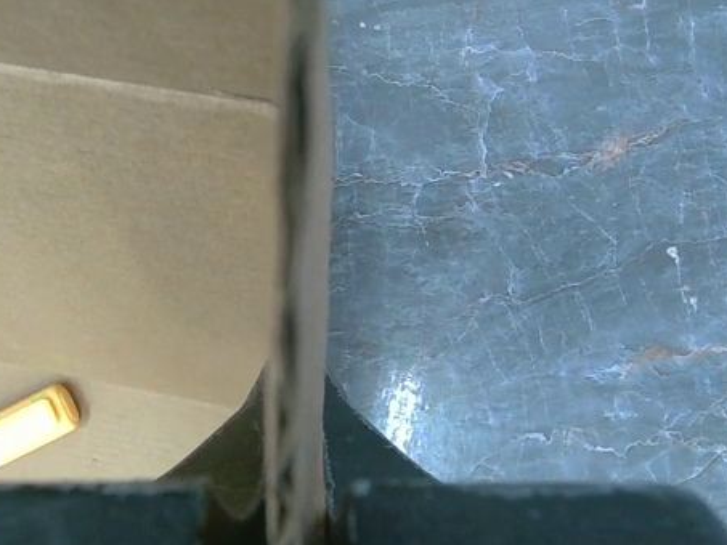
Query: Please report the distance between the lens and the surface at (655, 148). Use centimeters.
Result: The camera is 31.0 cm from the surface at (655, 148).
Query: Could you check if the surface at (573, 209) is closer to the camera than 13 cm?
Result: no
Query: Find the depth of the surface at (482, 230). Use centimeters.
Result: The depth is 30.5 cm.
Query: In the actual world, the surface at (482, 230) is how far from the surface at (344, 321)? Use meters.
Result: 0.079 m or so.
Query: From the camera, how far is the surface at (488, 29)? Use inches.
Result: It's 12.2 in away.
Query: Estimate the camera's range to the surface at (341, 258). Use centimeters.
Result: It's about 30.1 cm away.
